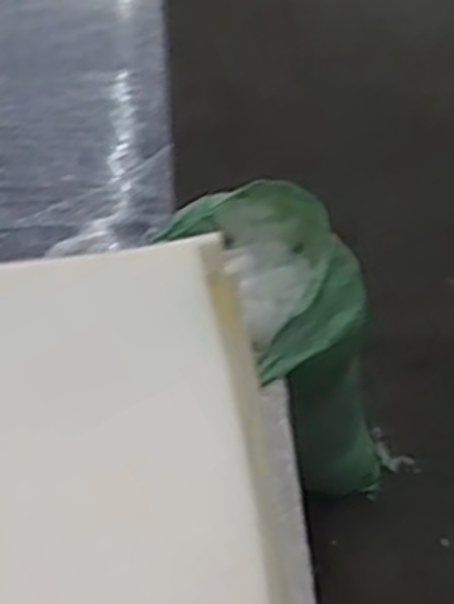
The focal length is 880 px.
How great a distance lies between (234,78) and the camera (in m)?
2.41

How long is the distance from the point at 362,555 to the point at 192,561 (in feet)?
2.90

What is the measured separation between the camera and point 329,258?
104.2 centimetres

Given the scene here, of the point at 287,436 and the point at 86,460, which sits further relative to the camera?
the point at 287,436

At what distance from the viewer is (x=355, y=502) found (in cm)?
154.5

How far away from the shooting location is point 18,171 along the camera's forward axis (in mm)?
1084

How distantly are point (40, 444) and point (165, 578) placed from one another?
158mm

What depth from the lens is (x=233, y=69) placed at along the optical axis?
2.43 meters

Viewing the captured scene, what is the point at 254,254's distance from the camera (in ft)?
3.39

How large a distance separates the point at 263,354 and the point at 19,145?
42.4 centimetres

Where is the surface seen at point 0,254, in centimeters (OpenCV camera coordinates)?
(-26.4, -5.5, 101.3)

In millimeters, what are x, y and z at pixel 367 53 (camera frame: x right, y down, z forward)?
(340, -614, 2341)

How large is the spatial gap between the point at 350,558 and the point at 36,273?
3.034 ft

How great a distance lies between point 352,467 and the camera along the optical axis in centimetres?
156.3

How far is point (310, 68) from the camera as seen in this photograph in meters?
2.38

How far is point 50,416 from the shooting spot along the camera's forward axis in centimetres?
74.8

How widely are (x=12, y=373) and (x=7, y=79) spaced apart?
0.56 metres

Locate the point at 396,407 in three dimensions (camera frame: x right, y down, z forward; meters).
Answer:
(0.291, 0.188, 1.591)

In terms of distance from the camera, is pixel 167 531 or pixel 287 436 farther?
pixel 287 436

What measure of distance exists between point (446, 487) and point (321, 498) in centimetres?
21.8
